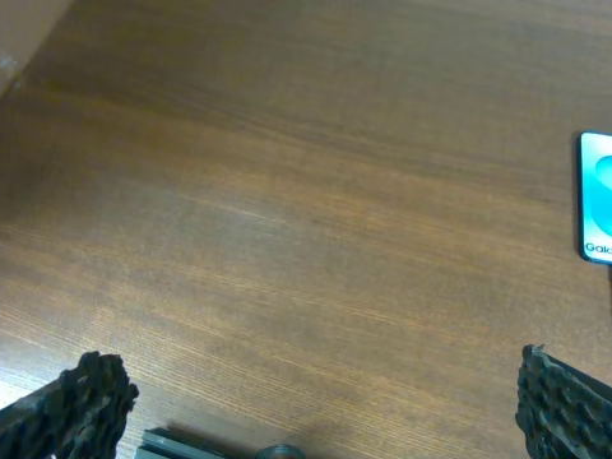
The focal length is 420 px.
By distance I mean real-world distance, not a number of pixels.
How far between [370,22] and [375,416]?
0.482 meters

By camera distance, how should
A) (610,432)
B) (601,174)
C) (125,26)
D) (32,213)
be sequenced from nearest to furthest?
(610,432) < (601,174) < (32,213) < (125,26)

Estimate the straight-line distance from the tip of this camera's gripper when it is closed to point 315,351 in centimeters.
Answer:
30.1

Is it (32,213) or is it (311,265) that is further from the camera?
(32,213)

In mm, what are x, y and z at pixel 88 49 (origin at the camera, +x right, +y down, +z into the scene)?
(-287, -239, 561)

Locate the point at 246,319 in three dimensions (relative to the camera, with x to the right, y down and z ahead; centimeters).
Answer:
(-5.6, 8.7, 40.2)

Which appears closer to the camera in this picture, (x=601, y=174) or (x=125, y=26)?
(x=601, y=174)

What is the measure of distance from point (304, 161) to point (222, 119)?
4.57 inches

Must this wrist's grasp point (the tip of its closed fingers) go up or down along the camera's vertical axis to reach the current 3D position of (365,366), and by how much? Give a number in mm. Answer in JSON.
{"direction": "down", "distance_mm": 92}

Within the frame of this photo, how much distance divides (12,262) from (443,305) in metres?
0.443

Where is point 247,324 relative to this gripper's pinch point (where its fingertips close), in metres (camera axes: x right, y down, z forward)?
(-0.059, 0.057, 0.305)

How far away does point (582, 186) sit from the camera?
428 millimetres

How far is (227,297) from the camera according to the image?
1.352 ft

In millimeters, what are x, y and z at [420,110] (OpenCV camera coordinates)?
(137, -142, 488)

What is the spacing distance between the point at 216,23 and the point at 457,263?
0.444 meters

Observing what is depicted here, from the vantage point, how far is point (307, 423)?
14.23 inches

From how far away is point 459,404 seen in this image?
358mm

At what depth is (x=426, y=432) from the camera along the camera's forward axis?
1.153 ft

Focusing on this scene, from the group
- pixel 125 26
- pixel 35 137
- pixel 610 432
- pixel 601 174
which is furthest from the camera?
pixel 125 26

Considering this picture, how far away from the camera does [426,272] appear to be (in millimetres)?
408

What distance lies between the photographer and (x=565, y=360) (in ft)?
1.200

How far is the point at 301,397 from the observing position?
14.60 inches

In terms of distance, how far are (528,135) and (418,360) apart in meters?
0.289

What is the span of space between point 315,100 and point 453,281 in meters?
0.267

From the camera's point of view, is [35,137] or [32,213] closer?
[32,213]

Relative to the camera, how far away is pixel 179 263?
1.410 feet

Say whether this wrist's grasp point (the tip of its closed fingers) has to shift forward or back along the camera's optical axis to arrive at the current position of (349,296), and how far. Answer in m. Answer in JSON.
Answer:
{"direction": "forward", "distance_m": 0.309}
